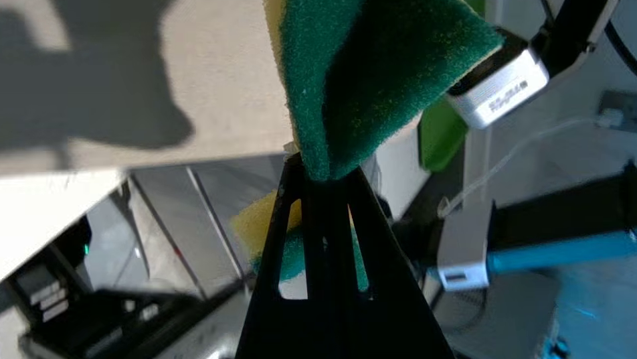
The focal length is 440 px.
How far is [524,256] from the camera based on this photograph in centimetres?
46.7

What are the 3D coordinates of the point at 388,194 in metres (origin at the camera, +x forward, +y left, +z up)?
(0.804, -0.125, -0.028)

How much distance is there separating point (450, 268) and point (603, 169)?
27.60 inches

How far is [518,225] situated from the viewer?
48.0 centimetres

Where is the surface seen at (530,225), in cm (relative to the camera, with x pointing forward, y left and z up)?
(46.7, -21.8, -4.8)

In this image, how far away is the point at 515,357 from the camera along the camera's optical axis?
1.056m

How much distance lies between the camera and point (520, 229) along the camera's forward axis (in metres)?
0.476

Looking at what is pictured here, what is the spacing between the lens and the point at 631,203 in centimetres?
39.8

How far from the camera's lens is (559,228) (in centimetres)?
44.1

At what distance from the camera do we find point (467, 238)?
511 mm

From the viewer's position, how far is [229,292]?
1.749 feet

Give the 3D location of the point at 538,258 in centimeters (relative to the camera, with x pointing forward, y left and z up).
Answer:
(45.9, -22.2, -8.1)

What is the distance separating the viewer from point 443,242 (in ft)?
1.765
